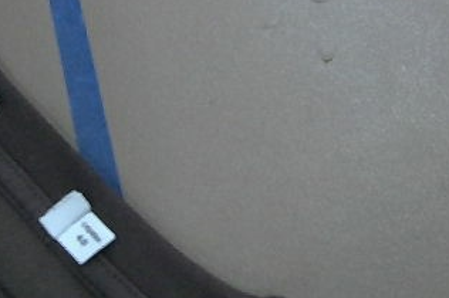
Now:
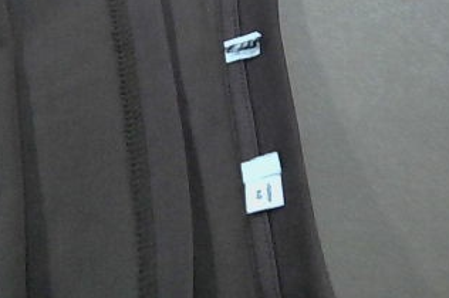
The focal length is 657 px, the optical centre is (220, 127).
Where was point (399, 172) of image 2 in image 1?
out of view
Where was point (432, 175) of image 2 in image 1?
out of view
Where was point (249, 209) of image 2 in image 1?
moved
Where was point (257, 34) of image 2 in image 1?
moved
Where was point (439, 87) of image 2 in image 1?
out of view
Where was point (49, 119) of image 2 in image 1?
out of view
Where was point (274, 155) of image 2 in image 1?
moved
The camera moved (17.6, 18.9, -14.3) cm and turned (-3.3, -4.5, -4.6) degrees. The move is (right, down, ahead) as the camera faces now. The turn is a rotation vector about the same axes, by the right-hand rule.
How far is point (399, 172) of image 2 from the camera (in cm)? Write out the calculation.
In image 1: out of view, so can't triangulate
Estimated depth ≈ 21.4 cm
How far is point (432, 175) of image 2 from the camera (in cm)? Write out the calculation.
In image 1: out of view, so can't triangulate
Estimated depth ≈ 21.2 cm
